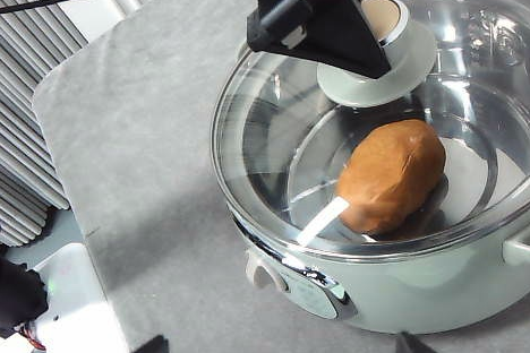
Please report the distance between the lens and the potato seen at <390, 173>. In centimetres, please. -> 34
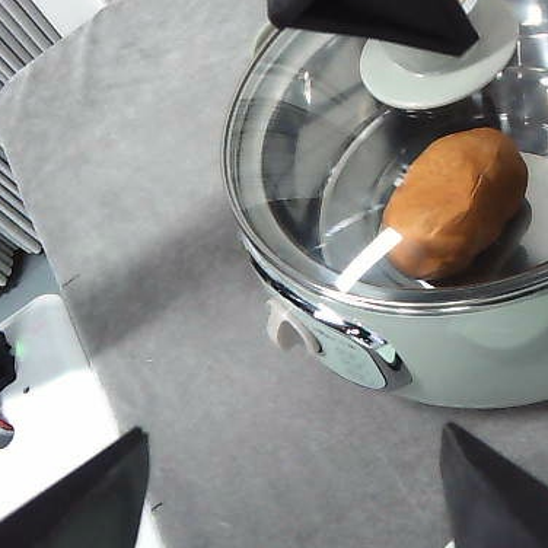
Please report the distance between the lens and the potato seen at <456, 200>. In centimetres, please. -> 33
